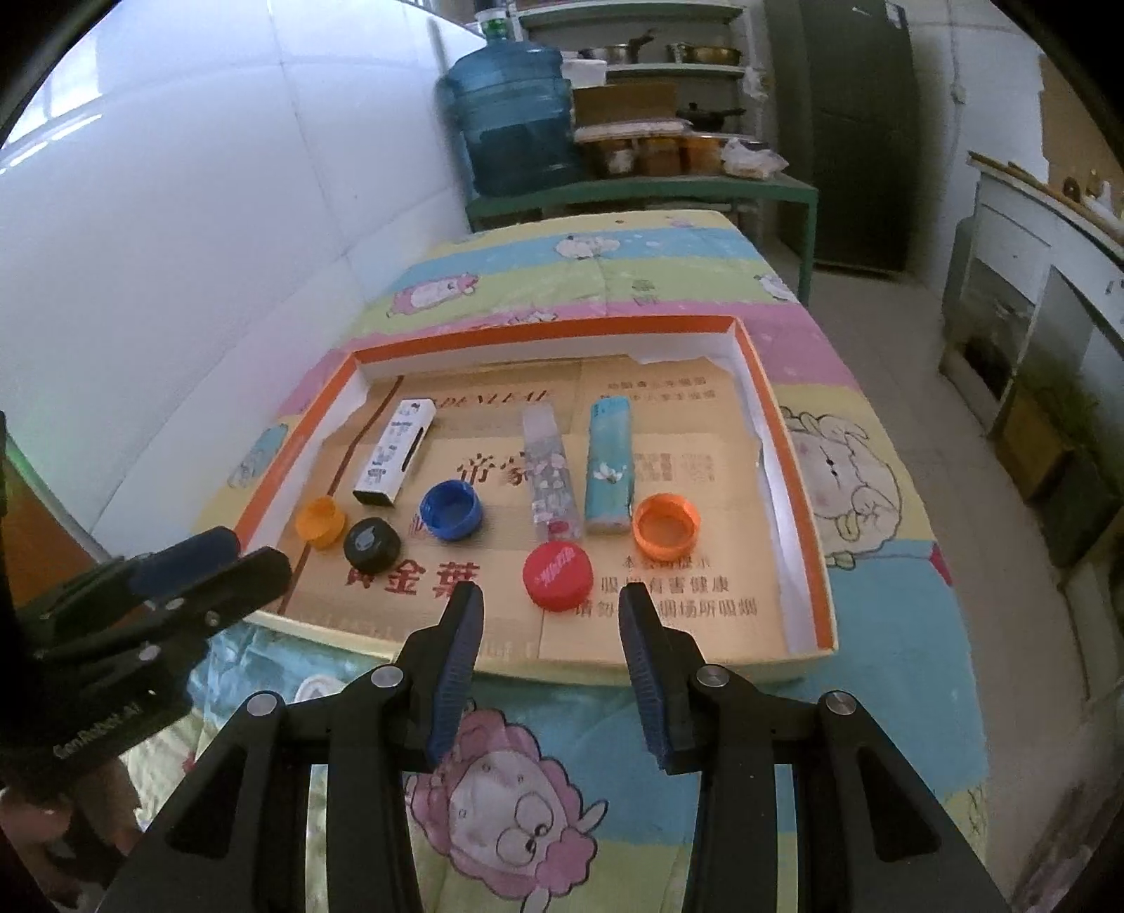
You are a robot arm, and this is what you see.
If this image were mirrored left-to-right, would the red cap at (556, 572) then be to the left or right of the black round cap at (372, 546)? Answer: Left
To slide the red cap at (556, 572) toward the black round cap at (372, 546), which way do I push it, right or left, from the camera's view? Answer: Left
